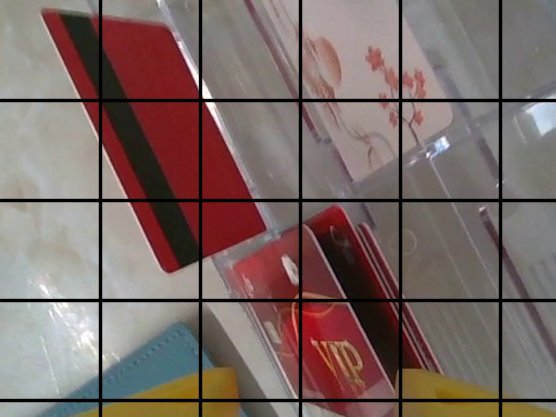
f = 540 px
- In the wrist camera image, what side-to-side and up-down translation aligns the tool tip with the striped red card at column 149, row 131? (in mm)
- Left: 52 millimetres, up: 16 millimetres
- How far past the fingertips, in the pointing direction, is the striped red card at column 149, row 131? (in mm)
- 92 millimetres
